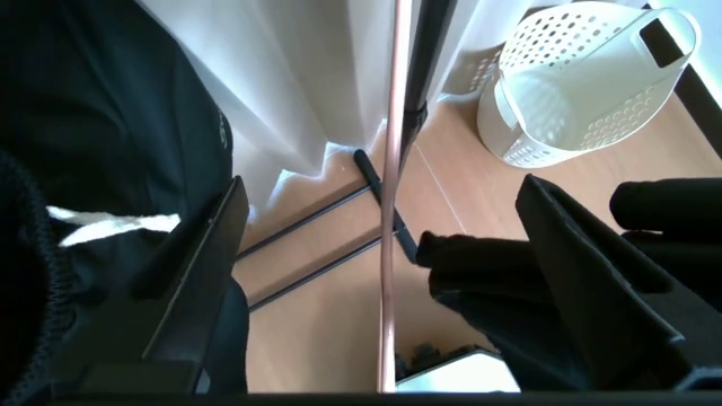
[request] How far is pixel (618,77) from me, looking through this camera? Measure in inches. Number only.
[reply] 40.2
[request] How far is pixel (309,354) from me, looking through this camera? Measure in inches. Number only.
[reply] 44.5
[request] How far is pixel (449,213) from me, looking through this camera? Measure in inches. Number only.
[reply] 46.4
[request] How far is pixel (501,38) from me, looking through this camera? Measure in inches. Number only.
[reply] 35.1
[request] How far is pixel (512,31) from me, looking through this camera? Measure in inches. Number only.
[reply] 36.3
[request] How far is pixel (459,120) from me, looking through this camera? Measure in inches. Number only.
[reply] 48.2
